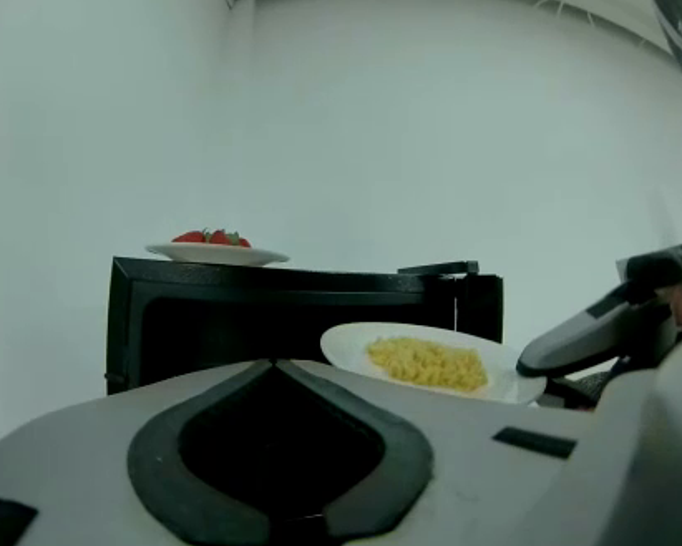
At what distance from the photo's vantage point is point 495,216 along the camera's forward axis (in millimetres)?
959

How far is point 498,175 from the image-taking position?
0.955m

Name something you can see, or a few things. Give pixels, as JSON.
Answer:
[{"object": "pasta plate", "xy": [425, 360]}, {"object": "fridge", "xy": [286, 314]}, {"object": "strawberry plate", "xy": [218, 249]}]

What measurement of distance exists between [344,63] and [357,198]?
66.7cm

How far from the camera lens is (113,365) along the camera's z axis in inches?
6.02

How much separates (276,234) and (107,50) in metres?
0.841

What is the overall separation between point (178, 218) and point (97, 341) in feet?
1.585

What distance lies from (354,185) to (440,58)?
0.776m

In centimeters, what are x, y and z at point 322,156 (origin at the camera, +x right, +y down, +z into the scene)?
(-5.8, -46.7, 95.1)

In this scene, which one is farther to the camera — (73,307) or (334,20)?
(334,20)

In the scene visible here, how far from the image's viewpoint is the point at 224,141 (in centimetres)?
89.7

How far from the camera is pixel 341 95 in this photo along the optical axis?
0.948 m

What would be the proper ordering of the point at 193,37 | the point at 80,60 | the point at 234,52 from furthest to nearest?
the point at 234,52
the point at 193,37
the point at 80,60

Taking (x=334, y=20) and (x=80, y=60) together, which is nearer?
(x=80, y=60)

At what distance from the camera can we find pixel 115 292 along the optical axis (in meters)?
0.156

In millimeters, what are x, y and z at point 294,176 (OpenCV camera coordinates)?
(-176, -387, 950)

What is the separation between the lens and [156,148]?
1.905ft

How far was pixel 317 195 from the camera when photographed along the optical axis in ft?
3.127
